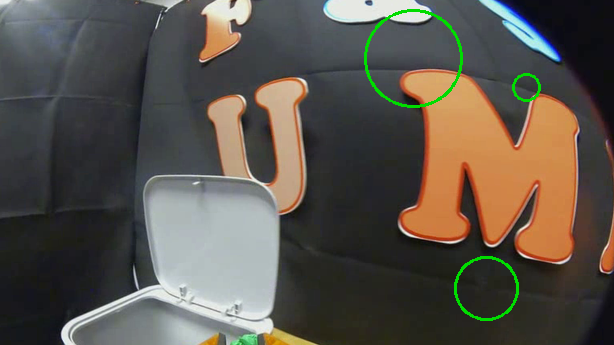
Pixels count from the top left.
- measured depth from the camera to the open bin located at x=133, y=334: 23.0cm
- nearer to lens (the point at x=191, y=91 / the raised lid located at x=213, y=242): the raised lid located at x=213, y=242
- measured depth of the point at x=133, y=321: 23.8cm
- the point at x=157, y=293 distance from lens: 28.7cm
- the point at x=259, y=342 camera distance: 10.6cm
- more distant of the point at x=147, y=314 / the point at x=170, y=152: the point at x=170, y=152
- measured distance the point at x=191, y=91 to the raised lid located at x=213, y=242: 59.9cm
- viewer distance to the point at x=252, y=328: 24.2cm
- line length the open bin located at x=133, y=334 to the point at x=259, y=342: 29.4cm
